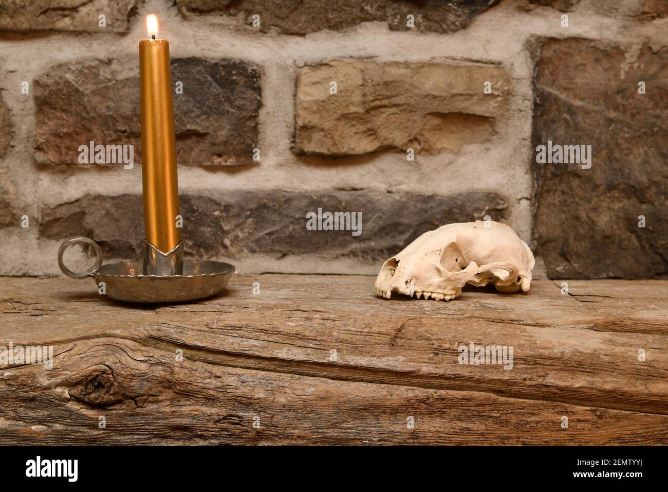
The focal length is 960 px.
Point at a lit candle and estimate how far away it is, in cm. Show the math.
Pixel: (159, 144)
Edge pixels: (151, 14), (165, 273)
Size in pixels = √((165 − 151)² + (273 − 14)²) = 259 px
Actual size ≈ 16.7 cm
Distance from the camera = focal length × actual size ÷ size in pixels = 960 × 16.7 ÷ 259 = 61.9 cm
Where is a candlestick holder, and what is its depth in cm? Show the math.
Pixel: (153, 282)
Edge pixels: (58, 265), (227, 282)
Size in pixels = √((227 − 58)² + (282 − 265)²) = 170 px
Actual size ≈ 11.1 cm
Distance from the camera = focal length × actual size ÷ size in pixels = 960 × 11.1 ÷ 170 = 62.7 cm
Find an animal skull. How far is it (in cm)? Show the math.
Pixel: (459, 262)
Edge pixels: (378, 274), (530, 251)
Size in pixels = √((530 − 378)² + (274 − 251)²) = 154 px
Actual size ≈ 10.6 cm
Distance from the camera = focal length × actual size ÷ size in pixels = 960 × 10.6 ÷ 154 = 66.1 cm
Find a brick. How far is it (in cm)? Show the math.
Pixel: (270, 224)
Edge pixels: (39, 227), (503, 217)
Size in pixels = √((503 − 39)² + (227 − 217)²) = 464 px
Actual size ≈ 37.0 cm
Distance from the camera = focal length × actual size ÷ size in pixels = 960 × 37.0 ÷ 464 = 76.6 cm
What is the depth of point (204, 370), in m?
0.566
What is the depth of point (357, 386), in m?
0.566
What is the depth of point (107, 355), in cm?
56.4
